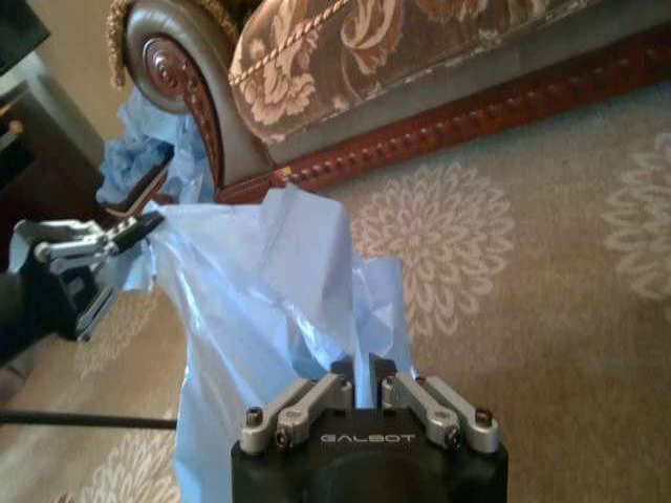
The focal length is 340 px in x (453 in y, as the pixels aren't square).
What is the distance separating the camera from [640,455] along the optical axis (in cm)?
45.5

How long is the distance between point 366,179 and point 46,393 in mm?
1303

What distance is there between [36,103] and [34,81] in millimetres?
97

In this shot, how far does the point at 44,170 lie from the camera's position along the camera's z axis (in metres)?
1.793

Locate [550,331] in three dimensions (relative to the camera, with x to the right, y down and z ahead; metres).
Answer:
(0.366, 0.094, 0.586)

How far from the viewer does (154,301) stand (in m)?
1.261

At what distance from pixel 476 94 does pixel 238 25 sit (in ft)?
2.016

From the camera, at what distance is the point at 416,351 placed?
2.253ft

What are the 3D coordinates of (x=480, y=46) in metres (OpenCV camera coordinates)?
(0.263, -0.296, 0.630)

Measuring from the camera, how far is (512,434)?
535 millimetres

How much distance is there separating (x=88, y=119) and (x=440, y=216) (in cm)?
222.6

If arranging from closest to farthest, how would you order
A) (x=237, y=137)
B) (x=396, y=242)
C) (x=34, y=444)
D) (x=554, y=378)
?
1. (x=554, y=378)
2. (x=396, y=242)
3. (x=237, y=137)
4. (x=34, y=444)

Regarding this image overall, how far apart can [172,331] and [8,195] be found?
1.277 meters

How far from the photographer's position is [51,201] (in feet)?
5.881

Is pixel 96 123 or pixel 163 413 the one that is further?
pixel 96 123

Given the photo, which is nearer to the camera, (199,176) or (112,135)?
(199,176)

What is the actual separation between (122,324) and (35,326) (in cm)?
118.0

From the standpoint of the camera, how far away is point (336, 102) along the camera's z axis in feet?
2.521

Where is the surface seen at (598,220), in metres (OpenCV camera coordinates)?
(0.496, -0.055, 0.648)

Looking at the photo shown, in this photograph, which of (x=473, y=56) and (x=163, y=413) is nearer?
(x=473, y=56)

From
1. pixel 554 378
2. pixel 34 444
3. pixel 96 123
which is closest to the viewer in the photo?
pixel 554 378

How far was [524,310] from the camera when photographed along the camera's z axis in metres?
0.626

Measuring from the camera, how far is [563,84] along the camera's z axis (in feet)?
2.315
